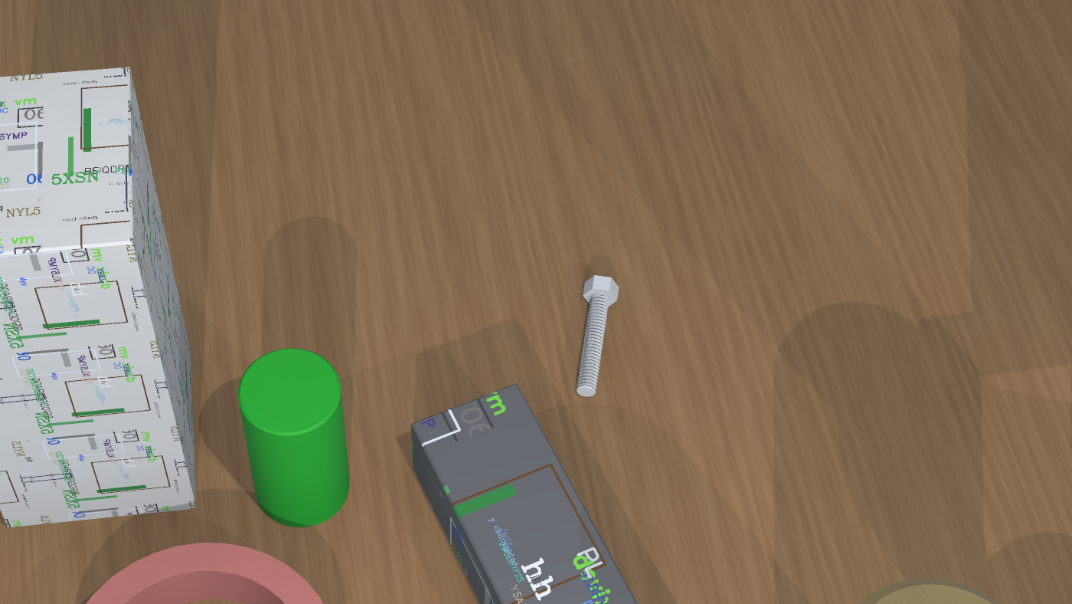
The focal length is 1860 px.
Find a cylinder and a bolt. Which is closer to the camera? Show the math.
Cylinder: pixel (295, 436), depth ≈ 65.8 cm
Bolt: pixel (594, 333), depth ≈ 76.0 cm
Compare the depths: 65.8 < 76.0
Closer: cylinder
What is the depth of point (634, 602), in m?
0.665
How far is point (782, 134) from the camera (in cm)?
83.6
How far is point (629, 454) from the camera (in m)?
0.740
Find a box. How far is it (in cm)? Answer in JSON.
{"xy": [86, 310], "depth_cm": 60.0}
